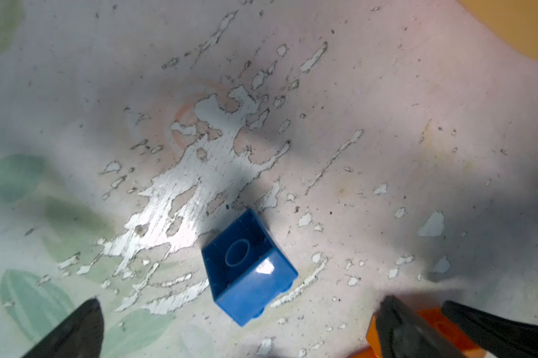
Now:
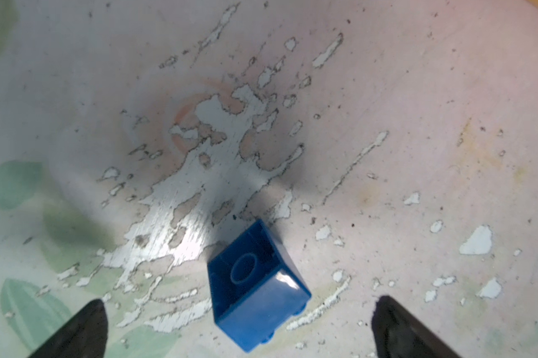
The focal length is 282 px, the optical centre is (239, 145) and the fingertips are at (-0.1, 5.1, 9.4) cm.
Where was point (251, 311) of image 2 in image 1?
[246, 289]
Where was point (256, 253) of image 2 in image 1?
[248, 239]
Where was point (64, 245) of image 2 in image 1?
[65, 235]
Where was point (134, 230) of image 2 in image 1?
[133, 220]
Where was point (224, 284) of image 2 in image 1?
[218, 268]
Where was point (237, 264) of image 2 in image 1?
[230, 249]
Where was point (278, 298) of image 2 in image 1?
[270, 277]
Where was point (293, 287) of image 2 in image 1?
[283, 268]
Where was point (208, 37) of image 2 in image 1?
[208, 41]
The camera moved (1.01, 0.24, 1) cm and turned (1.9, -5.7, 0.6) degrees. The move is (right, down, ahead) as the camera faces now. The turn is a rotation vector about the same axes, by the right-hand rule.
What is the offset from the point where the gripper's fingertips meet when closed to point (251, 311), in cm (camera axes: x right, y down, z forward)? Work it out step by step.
Same point in image 1: (246, 289)
Lens distortion: small
Without the rotation = (246, 289) rotated by (-1.9, 5.7, -0.6) degrees = (276, 302)
Disparity in x = 276 - 251 = 25 px
Pixels from centre = 276 - 239 = 37 px
Depth = (focal length * move right - pixels from centre * move ahead) / disparity = (282 * 1.01 - 37 * 1) / 25 = (284.82 - 37) / 25 = 247.82 / 25 = 9.9 cm
Right of the camera ≈ 0.4 cm
Down from the camera ≈ 5.4 cm
Offset = (right, down, depth) - fingertips = (0.4, 5.4, 9.9) - (-0.1, 5.1, 9.4) = (0.5, 0.3, 0.5) cm
Is that point where the fingertips would close? yes
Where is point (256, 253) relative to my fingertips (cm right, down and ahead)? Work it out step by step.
Same point in image 1: (248, 239)
Lens distortion: small
Without the rotation = (248, 239) rotated by (-1.9, 5.7, -0.6) degrees = (278, 250)
Disparity in x = 278 - 256 = 22 px
Pixels from centre = 278 - 239 = 39 px
Depth = (focal length * move right - pixels from centre * move ahead) / disparity = (282 * 1.01 - 39 * 1) / 22 = (284.82 - 39) / 22 = 245.82 / 22 = 11.2 cm
Right of the camera ≈ 0.7 cm
Down from the camera ≈ 4.0 cm
Offset = (right, down, depth) - fingertips = (0.7, 4.0, 11.2) - (-0.1, 5.1, 9.4) = (0.8, -1.1, 1.8) cm
Is that point where the fingertips would close? no
